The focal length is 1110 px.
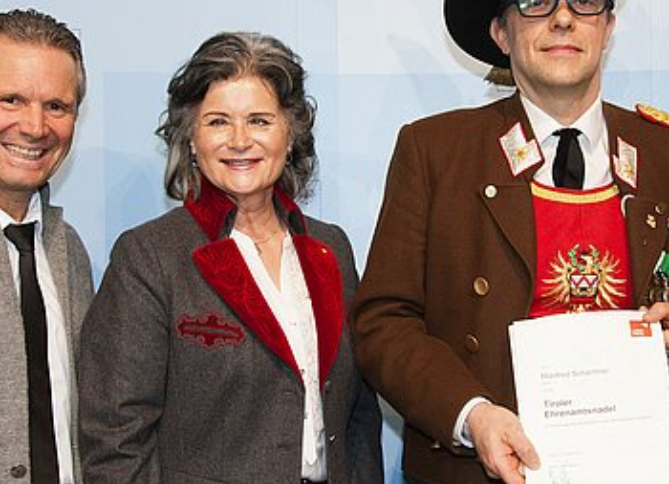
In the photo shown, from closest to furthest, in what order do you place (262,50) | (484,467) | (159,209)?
(484,467)
(262,50)
(159,209)

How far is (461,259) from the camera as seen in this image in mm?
2309

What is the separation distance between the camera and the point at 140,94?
3.34m

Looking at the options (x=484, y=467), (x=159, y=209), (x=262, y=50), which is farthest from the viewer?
(x=159, y=209)

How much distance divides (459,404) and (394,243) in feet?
1.34

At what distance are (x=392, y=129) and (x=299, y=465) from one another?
135 cm

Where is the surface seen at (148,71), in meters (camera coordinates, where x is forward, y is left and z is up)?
(3.34, 0.54, 0.50)

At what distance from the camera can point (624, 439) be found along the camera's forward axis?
2.03m

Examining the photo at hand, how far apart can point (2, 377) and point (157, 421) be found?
32 cm

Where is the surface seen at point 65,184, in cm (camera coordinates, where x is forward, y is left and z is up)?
(332, 77, 16)

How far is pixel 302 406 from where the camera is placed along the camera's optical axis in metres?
2.36

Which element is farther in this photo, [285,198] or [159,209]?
[159,209]

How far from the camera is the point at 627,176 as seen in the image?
231 centimetres

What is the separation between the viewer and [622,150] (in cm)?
235

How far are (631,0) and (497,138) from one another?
1158 millimetres

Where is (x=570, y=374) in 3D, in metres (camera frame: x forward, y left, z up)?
(2.05, -0.44, -0.25)

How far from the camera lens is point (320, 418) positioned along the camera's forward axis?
2.44 m

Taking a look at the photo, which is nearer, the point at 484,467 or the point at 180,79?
the point at 484,467

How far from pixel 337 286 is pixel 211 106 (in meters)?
0.48

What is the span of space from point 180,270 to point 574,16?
0.99 meters

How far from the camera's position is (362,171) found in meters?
3.42

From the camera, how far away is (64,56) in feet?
8.01
